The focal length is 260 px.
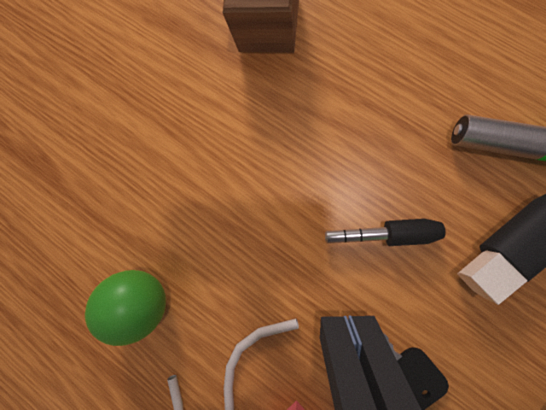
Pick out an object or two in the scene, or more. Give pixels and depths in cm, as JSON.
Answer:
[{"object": "battery", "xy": [501, 137], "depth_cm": 11.5}, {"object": "ball", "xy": [125, 307], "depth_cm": 11.5}, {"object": "cube", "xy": [262, 24], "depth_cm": 12.2}, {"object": "key", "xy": [421, 375], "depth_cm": 12.5}, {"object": "plug", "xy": [392, 233], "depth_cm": 12.0}]

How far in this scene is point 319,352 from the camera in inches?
5.30

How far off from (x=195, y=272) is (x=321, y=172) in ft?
0.287

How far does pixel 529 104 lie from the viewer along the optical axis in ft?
0.414

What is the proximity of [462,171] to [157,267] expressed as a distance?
0.169 metres

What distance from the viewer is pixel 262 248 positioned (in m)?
0.140

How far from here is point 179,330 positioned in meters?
0.145

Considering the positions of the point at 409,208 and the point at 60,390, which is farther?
the point at 60,390

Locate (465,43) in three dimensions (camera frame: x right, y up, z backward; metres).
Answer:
(0.097, 0.081, -0.131)

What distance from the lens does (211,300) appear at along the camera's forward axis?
0.469 ft

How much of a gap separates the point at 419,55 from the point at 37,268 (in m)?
0.247

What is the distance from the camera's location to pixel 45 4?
6.45 inches

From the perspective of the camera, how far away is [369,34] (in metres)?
0.137

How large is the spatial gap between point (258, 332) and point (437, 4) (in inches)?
7.53

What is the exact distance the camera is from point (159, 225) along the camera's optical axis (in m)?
0.148

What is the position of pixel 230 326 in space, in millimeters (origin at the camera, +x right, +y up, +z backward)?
(-23, -66, -141)

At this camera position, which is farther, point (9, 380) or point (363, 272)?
point (9, 380)
